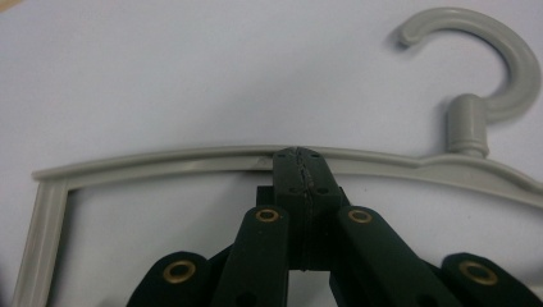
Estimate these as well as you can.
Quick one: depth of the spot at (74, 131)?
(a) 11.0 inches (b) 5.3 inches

b

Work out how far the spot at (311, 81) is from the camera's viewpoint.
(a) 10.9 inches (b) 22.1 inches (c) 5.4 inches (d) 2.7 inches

c

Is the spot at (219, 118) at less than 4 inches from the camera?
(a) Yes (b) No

b

